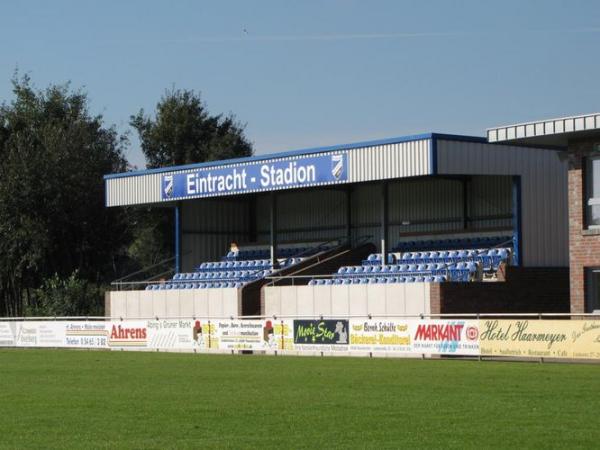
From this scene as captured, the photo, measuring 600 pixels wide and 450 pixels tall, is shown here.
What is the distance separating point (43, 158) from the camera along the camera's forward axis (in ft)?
232

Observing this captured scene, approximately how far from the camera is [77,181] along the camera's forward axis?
237ft

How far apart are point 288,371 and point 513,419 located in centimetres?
1362

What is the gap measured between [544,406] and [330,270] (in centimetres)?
3517

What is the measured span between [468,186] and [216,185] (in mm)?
11580

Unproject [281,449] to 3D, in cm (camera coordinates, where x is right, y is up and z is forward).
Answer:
(-23, -276, 1548)

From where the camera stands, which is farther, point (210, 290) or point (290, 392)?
point (210, 290)

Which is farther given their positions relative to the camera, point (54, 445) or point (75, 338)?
point (75, 338)

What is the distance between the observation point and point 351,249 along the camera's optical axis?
5719 cm

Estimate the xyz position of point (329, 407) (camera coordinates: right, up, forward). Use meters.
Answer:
(0.49, -3.01, 20.78)

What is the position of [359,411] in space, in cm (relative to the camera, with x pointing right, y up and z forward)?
(95, -297, 2003)

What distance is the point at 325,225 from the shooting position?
61969 mm

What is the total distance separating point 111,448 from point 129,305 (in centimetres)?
4246

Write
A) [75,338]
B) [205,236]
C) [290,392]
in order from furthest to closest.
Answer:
[205,236], [75,338], [290,392]

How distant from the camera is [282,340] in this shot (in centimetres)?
4250

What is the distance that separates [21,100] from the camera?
78.8 m

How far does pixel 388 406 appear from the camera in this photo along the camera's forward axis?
2086 centimetres

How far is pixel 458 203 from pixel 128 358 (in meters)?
19.5

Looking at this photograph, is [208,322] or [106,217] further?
[106,217]

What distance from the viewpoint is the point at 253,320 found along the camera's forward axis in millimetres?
43812

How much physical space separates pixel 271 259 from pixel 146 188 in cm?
815

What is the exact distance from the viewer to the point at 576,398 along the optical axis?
21.7 metres

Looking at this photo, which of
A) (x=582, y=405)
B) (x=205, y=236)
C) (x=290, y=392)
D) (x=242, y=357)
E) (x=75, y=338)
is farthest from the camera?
(x=205, y=236)
